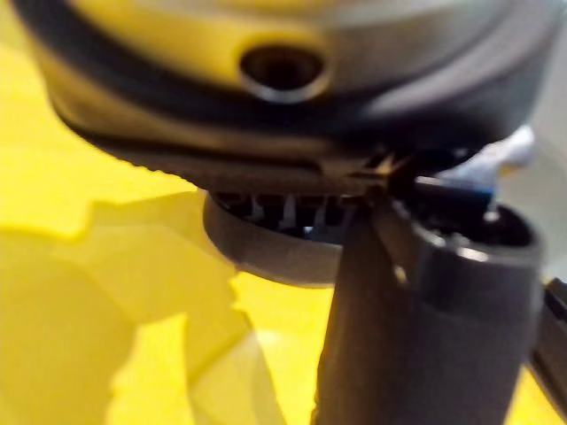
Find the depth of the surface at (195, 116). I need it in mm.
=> About 48 mm.
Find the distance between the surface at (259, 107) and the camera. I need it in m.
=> The depth is 0.047 m.
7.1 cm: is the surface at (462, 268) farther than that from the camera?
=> No
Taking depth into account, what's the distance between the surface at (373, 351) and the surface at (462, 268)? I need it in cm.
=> Around 2.5 cm.
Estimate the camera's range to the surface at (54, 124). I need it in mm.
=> About 169 mm from the camera.
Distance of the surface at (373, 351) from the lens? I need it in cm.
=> Somewhere near 5.4 cm.
